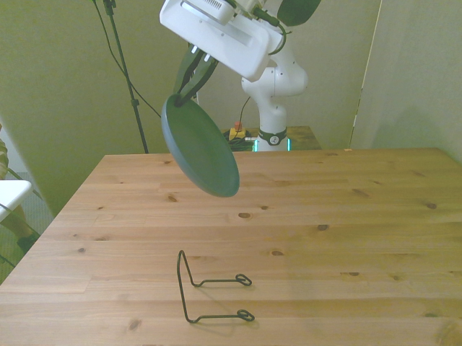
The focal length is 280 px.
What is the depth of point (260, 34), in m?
0.410
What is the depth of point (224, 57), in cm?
43.1
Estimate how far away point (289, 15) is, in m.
0.497
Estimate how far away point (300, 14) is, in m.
0.494
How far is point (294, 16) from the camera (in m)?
0.494
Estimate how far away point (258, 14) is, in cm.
42.1
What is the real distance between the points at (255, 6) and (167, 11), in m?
0.148
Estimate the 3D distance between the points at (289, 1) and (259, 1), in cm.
9.0
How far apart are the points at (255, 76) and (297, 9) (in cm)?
16.2
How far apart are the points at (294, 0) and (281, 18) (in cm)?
4.1
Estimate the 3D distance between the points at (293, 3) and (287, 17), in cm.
2.5
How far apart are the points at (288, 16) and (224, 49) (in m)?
0.158
